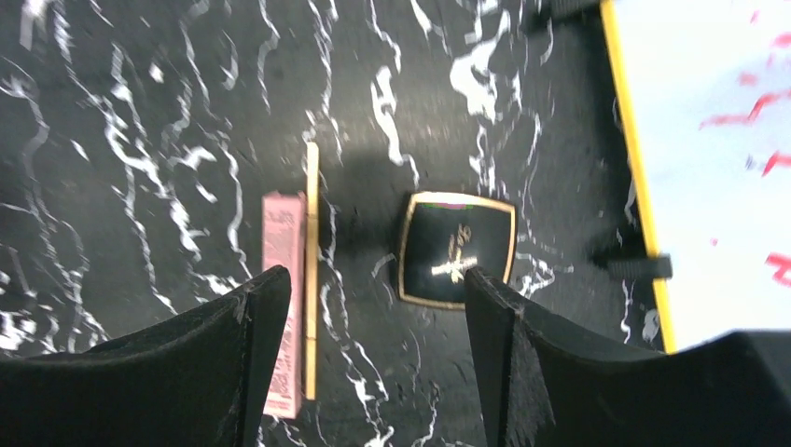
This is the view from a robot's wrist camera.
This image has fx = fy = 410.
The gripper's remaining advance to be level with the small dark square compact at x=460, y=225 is 2.4 in.
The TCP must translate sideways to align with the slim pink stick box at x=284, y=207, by 2.0 in left.
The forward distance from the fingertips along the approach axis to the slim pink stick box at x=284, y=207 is 2.6 in.
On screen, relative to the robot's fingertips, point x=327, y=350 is lower.
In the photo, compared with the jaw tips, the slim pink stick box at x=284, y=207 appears higher.
